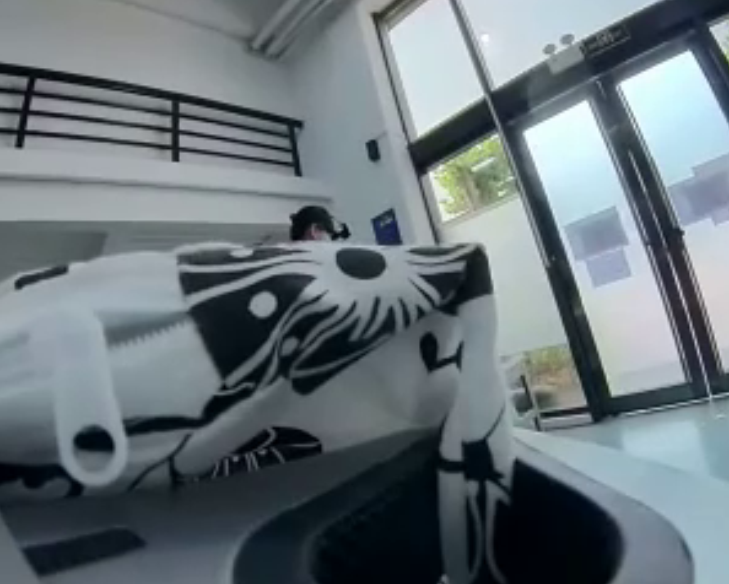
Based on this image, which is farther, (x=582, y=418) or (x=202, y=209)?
(x=202, y=209)

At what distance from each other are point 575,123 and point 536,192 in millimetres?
592

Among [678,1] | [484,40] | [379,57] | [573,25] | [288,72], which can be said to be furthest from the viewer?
[288,72]

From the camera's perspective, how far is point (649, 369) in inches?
78.76

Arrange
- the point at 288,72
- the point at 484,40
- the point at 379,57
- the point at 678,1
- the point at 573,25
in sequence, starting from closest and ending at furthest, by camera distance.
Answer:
the point at 678,1 → the point at 573,25 → the point at 484,40 → the point at 379,57 → the point at 288,72

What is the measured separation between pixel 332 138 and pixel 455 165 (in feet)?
4.501

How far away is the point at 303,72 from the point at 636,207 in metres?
3.811

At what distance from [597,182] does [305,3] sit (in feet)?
11.605

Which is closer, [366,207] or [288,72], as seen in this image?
[366,207]

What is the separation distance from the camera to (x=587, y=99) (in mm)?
2063

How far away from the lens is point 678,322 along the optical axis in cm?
181.7

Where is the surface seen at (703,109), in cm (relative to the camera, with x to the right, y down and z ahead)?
(204.8, -113.9, 150.7)

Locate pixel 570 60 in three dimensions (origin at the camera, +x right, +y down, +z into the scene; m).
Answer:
(1.388, -1.672, 2.060)

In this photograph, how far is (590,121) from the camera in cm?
208.8

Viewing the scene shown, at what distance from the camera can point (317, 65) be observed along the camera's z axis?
12.426ft

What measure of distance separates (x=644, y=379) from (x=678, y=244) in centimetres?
96.1

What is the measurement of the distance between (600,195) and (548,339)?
3.725ft

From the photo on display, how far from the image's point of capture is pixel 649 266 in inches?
76.00

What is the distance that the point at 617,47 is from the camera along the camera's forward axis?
181.2cm

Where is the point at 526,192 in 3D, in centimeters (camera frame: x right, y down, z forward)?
(116.4, -72.9, 248.0)

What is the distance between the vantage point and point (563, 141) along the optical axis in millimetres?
2261

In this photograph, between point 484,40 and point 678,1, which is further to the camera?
point 484,40

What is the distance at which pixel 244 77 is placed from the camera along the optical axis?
3.824 metres
